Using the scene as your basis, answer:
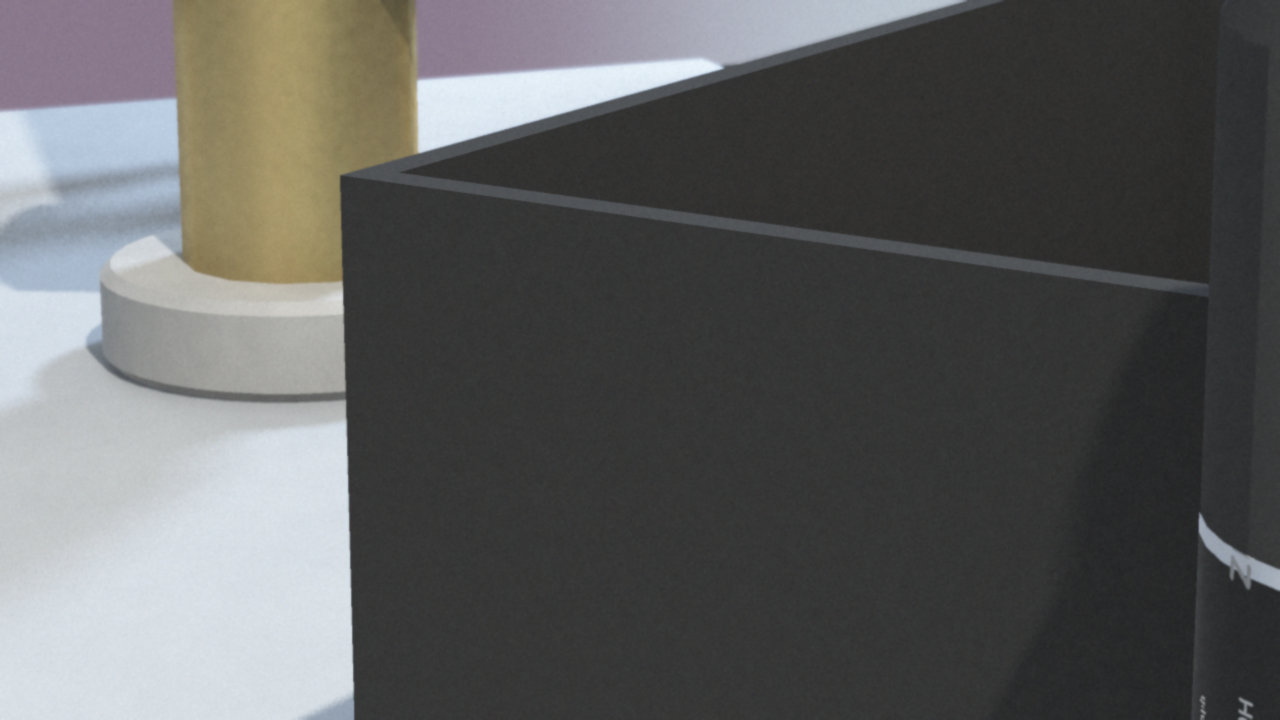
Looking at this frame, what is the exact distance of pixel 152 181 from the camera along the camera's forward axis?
1.535m

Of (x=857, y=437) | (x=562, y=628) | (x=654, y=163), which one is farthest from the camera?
(x=654, y=163)

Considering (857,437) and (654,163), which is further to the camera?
(654,163)

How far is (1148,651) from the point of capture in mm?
636

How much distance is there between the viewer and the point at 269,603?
3.213 ft

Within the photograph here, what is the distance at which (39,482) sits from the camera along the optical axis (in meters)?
1.093

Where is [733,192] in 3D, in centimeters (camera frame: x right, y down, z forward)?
(2.2, -4.0, 83.2)

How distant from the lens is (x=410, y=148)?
121.7 centimetres

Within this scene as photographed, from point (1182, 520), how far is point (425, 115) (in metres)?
1.084

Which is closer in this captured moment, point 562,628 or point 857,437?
point 857,437

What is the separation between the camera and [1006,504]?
25.43 inches

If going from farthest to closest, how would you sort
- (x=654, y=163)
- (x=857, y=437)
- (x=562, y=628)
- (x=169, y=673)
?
(x=169, y=673), (x=654, y=163), (x=562, y=628), (x=857, y=437)

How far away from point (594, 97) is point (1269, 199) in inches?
48.45

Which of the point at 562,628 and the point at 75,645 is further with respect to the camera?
the point at 75,645

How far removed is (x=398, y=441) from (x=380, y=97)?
1.594 feet

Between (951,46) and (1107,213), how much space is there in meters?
0.115

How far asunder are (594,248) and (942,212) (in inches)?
10.00

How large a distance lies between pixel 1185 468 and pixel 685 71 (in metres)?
1.186

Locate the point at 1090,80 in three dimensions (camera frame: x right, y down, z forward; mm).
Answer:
(128, -79, 986)

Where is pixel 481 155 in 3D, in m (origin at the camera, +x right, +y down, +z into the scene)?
(-0.034, -0.044, 0.744)

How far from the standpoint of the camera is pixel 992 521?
2.127 ft

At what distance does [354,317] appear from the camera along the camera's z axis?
2.374 feet

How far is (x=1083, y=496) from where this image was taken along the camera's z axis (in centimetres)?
63.6
